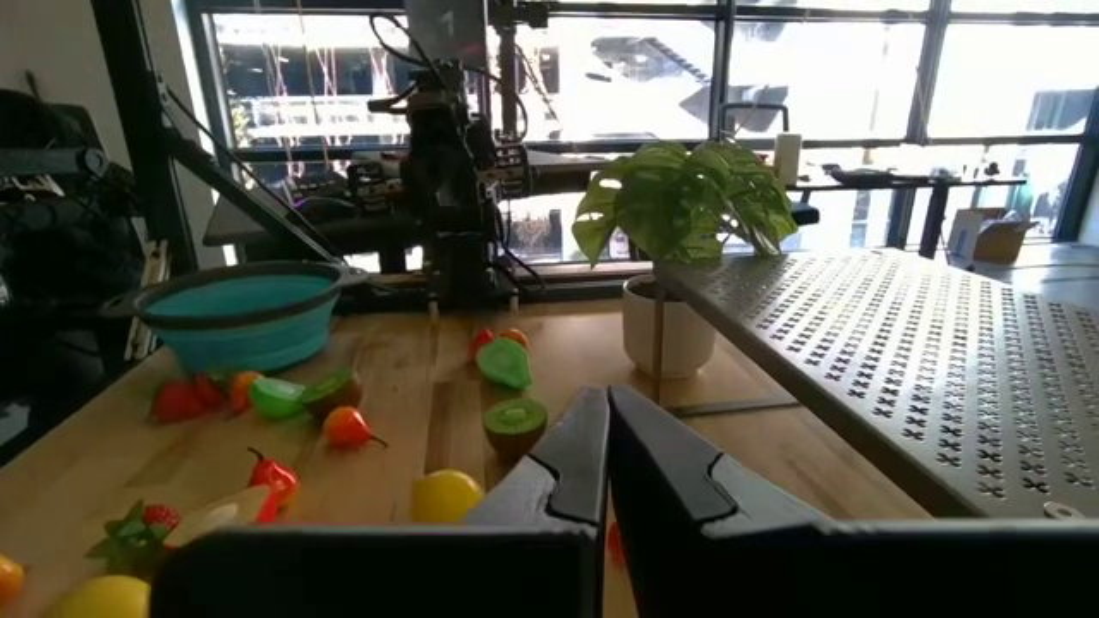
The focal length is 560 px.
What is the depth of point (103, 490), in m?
0.387
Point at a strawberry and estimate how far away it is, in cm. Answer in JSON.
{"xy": [158, 514], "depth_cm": 32.7}
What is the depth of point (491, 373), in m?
0.528
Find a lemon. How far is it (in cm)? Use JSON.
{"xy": [124, 589], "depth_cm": 26.2}
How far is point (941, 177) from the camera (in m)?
2.574
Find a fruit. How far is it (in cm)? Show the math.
Position in the image: (517, 418)
Edges: (493, 445), (537, 401)
Apparent size = √((537 - 493)² + (445 - 401)²) = 62 px
Actual size ≈ 4.9 cm
Distance = focal length × actual size / apparent size = 560 × 4.9 / 62 = 44.3 cm
